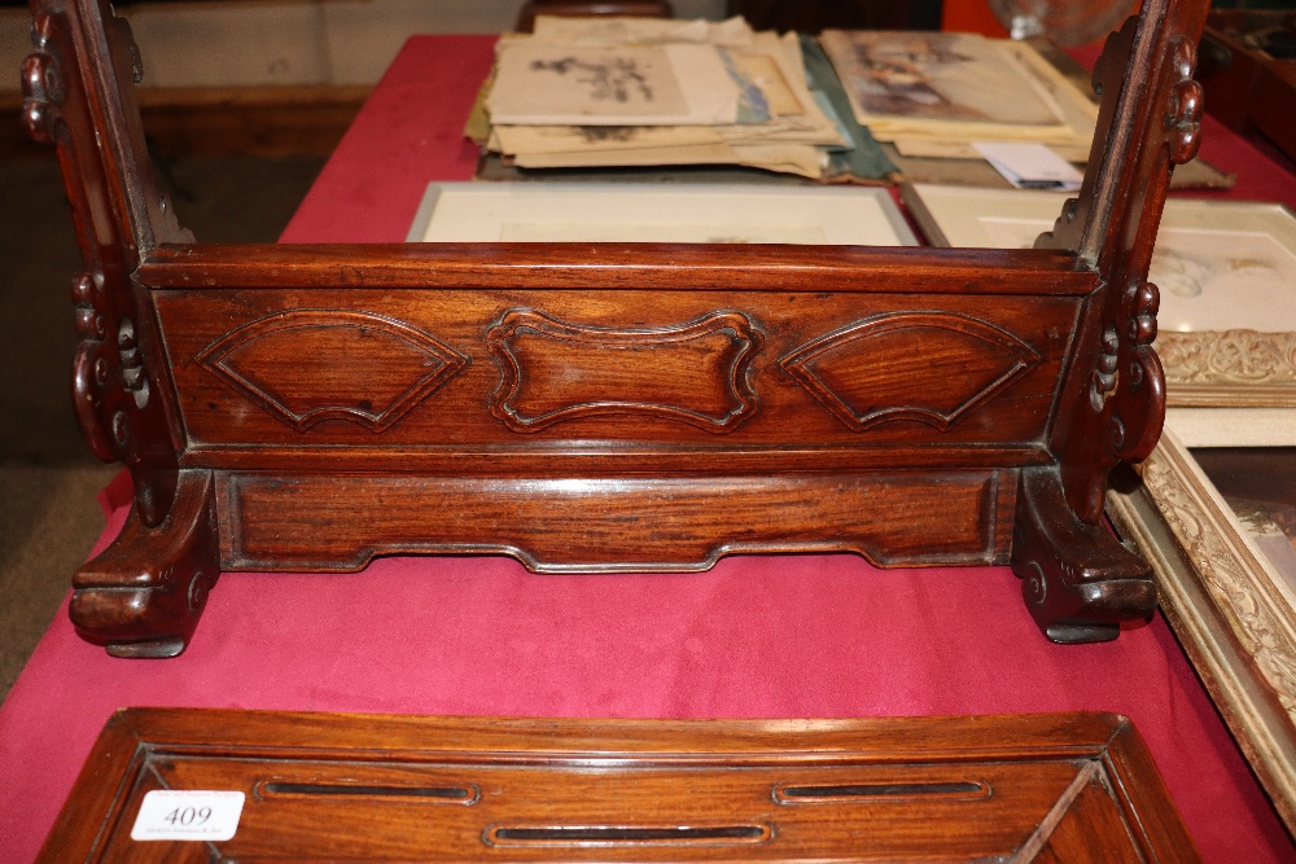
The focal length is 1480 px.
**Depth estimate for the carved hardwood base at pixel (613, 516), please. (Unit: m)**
0.740

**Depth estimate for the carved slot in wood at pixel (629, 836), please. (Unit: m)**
0.633

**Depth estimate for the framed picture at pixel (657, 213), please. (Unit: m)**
0.883

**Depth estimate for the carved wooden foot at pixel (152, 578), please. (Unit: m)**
0.683

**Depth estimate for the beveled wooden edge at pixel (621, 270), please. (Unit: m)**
0.678

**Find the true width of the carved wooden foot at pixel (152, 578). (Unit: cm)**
5.3

